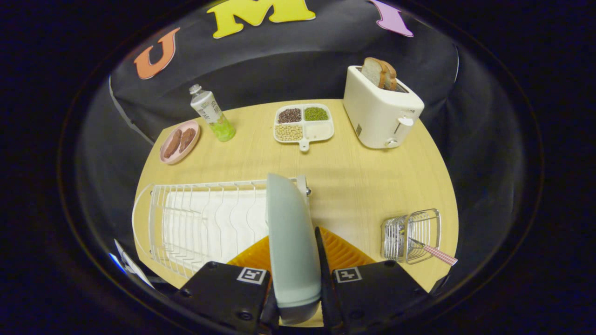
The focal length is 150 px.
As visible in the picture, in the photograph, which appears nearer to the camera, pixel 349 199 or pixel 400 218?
pixel 400 218

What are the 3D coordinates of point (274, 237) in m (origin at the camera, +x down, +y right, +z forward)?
(0.046, -0.017, 0.082)

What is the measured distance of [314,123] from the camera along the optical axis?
1.262 feet

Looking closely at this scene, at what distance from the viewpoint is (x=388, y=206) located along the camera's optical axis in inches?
10.96

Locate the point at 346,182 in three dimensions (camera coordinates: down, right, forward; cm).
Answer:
(2.7, 9.5, 31.5)

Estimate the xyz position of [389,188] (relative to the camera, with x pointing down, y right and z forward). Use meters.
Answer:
(0.043, 0.200, 0.299)

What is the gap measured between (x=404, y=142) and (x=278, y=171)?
1.228 ft

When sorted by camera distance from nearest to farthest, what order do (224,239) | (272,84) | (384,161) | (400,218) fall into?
(400,218), (224,239), (384,161), (272,84)

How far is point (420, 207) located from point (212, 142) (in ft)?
2.046

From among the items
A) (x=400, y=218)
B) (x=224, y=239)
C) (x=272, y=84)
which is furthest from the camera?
(x=272, y=84)

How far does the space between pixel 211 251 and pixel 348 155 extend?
419mm

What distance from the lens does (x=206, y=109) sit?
0.900ft

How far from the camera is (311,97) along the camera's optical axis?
0.528 metres

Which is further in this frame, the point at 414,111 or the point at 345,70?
the point at 345,70

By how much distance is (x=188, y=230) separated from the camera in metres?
0.265

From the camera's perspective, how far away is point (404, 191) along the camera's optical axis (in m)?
0.292

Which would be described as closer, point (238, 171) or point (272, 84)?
point (238, 171)

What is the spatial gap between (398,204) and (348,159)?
17.2cm

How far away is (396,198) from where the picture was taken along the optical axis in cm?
28.5

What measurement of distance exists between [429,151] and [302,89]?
52.2 cm

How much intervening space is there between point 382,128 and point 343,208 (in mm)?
208

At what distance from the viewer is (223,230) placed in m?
0.270

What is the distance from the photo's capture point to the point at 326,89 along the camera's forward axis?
0.494 m
